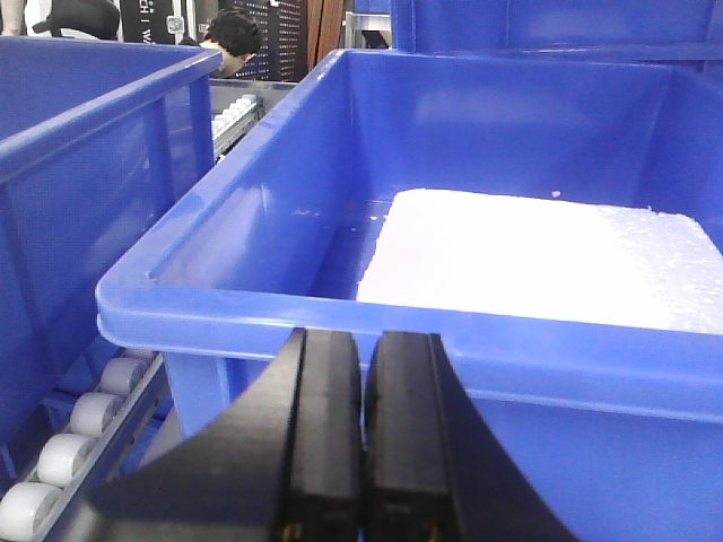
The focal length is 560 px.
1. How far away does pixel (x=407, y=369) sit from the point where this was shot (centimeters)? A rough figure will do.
10
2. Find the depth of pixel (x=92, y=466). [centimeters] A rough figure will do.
33
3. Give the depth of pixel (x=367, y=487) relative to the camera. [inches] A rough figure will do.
3
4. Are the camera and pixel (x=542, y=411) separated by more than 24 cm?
no
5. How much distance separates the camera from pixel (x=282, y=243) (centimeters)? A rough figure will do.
38
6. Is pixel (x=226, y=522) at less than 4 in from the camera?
yes
